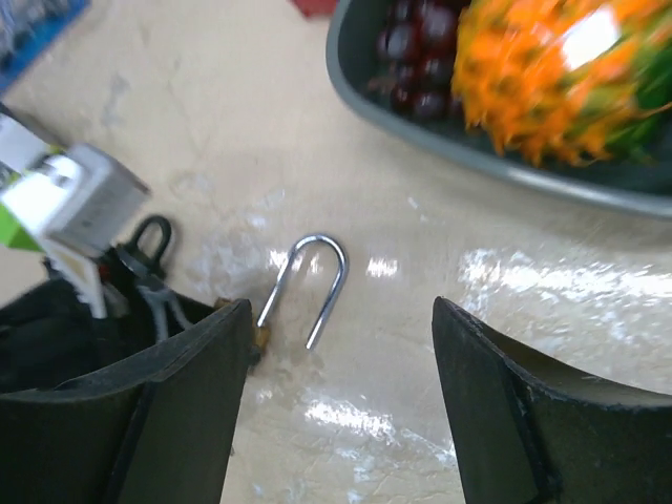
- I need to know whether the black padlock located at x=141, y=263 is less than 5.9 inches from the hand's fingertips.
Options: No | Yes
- No
